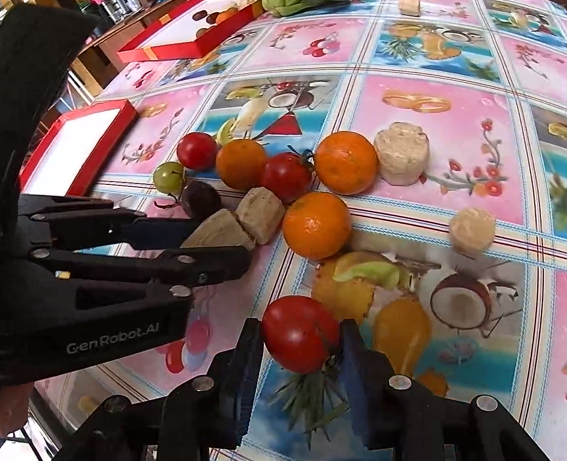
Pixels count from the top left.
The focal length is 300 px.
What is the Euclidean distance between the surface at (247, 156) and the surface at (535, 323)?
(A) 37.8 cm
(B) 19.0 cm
(B) 19.0 cm
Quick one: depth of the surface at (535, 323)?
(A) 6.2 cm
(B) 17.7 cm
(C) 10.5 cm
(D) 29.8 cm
(C) 10.5 cm
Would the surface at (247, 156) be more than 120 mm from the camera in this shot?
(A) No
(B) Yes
(B) Yes
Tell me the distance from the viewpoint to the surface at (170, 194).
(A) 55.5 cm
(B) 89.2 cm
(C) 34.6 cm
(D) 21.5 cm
(D) 21.5 cm
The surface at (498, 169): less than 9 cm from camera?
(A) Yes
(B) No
(B) No
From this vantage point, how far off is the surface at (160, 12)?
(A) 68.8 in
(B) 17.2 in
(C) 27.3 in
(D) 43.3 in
(D) 43.3 in
